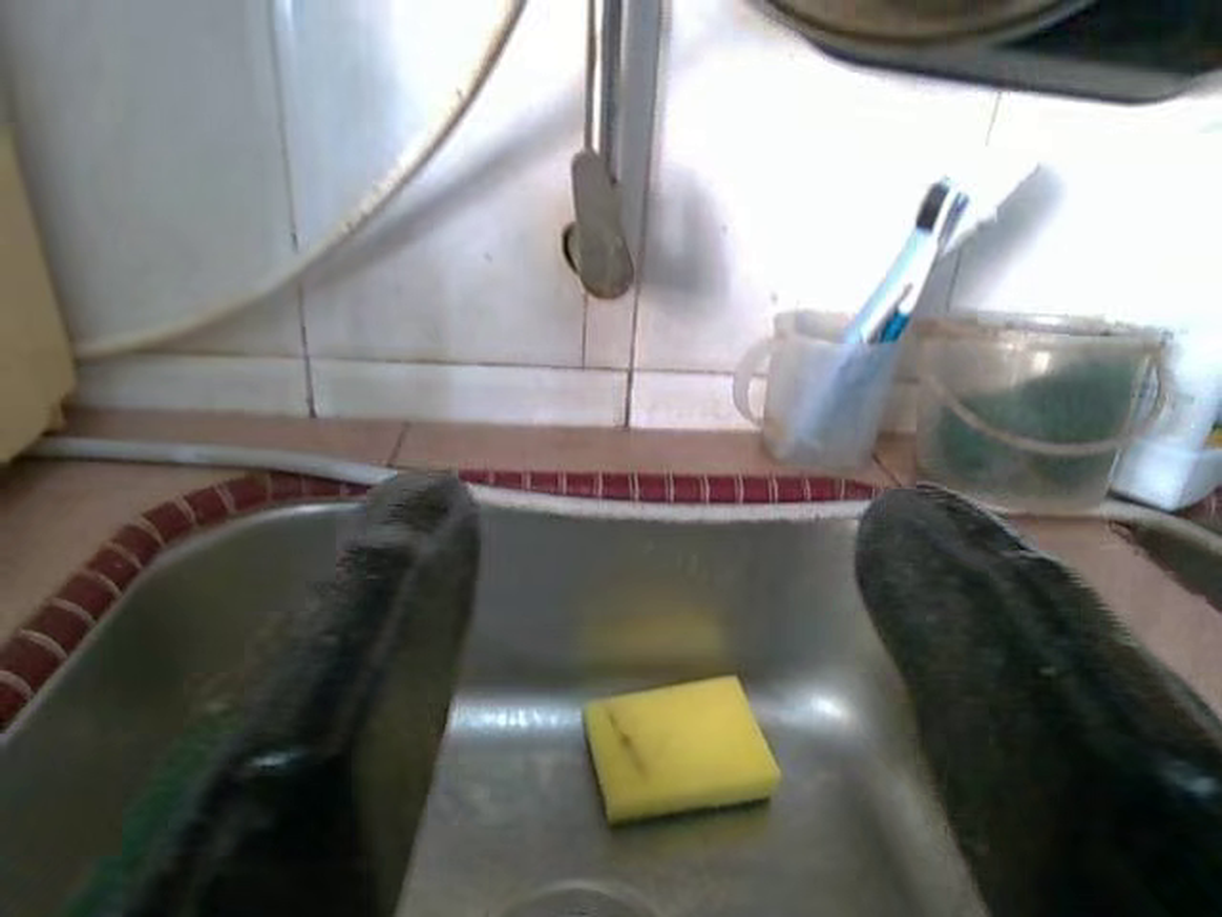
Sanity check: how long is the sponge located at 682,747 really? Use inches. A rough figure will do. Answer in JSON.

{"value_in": 4}

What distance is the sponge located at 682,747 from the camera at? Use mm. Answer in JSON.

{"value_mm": 416}

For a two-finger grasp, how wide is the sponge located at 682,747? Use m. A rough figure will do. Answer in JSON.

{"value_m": 0.07}

